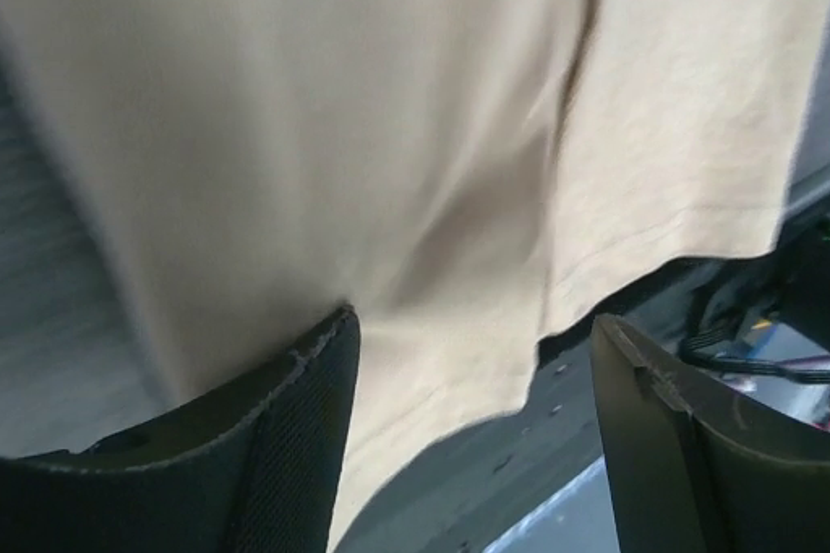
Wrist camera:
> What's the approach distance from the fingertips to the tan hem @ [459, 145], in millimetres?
Approx. 28 millimetres.
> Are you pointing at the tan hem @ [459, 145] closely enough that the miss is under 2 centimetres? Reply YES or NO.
NO.
